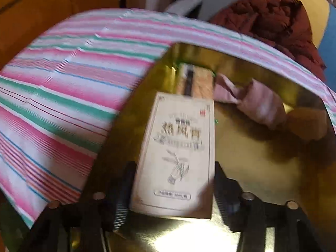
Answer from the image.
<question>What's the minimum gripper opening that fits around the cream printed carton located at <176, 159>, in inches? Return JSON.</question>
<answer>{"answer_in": 2.0}</answer>
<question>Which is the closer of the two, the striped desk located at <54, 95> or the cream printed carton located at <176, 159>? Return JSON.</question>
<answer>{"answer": "cream printed carton"}</answer>
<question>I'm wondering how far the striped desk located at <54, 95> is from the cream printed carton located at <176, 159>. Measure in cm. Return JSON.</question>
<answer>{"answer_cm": 21.4}</answer>
